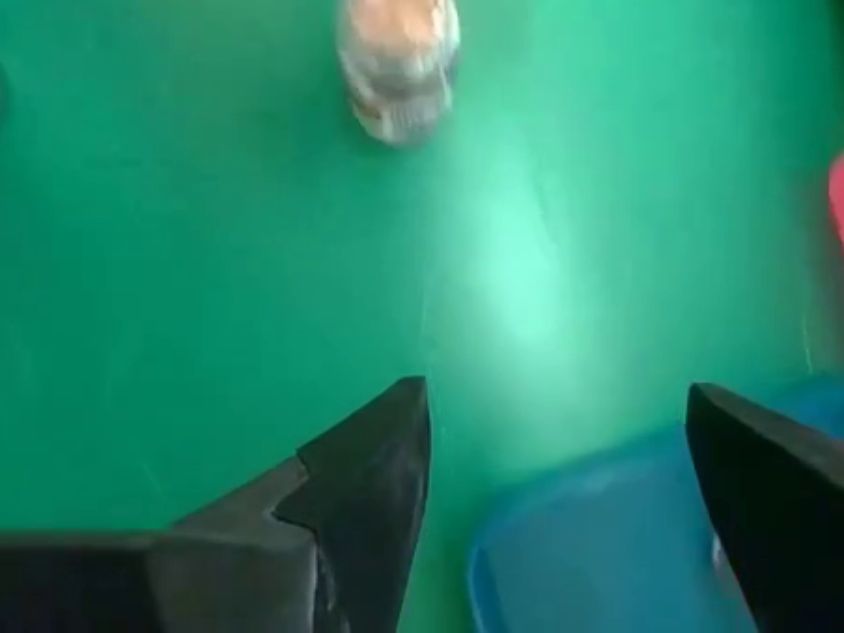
For alignment with the blue tray @ x=688, y=520, the direction of travel is right.
The distance between the camera and the blue tray @ x=688, y=520 comes out to 23.4 centimeters.
Viewed through the wrist-mounted camera, the blue tray @ x=688, y=520 is displaced vertically from the gripper's boresight by 10.7 centimeters down.
